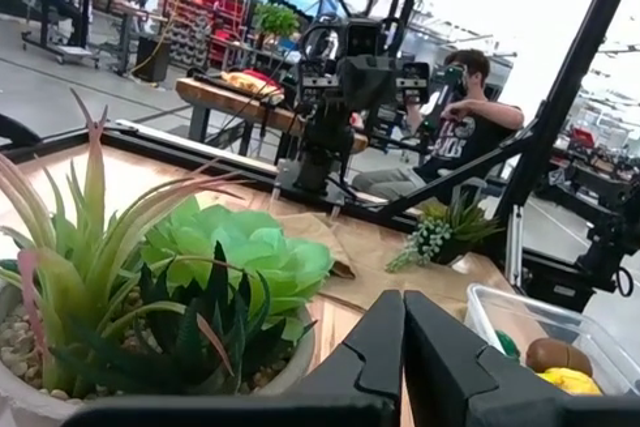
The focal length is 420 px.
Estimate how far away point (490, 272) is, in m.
0.75
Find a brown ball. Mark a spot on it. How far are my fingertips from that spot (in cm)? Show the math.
Where the fingertips would meet: pixel (409, 312), depth ≈ 11.0 cm
Brown ball: pixel (552, 353), depth ≈ 44.1 cm
Ahead = object depth - fingertip depth = 44.1 - 11.0 = 33.1 cm
Right of the fingertips ≈ 18.1 cm
Down from the fingertips ≈ 10.1 cm
Distance = √(ahead² + right² + down²) = √(33.1² + 18.1² + 10.1²) = 39.1 cm
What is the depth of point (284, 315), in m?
0.17
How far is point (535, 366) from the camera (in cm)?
44.0
